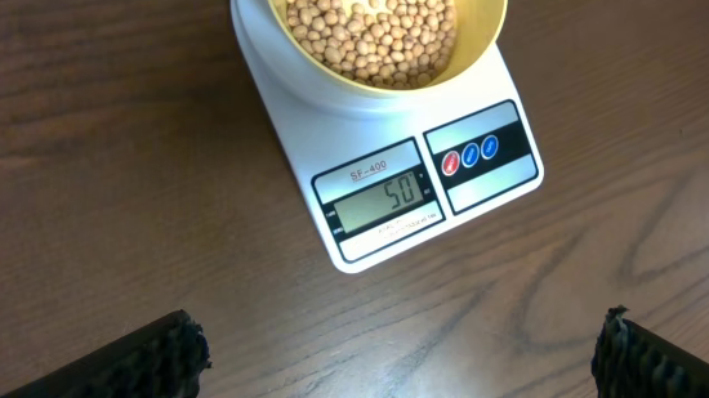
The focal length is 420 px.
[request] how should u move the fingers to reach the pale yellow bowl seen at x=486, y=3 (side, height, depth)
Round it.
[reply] Travel 4 cm right, 7 cm up and 17 cm forward.
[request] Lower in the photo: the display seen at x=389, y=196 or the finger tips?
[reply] The finger tips are lower in the photo.
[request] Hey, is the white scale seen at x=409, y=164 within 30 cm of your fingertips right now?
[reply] Yes.
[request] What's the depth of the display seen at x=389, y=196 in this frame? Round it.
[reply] Maybe 25 cm.
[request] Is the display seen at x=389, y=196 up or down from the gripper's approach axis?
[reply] In the gripper's frame, the vertical direction toward the display seen at x=389, y=196 is down.
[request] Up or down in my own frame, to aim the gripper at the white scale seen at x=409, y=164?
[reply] To aim directly at the white scale seen at x=409, y=164, the end effector must shift, in its own frame, down.
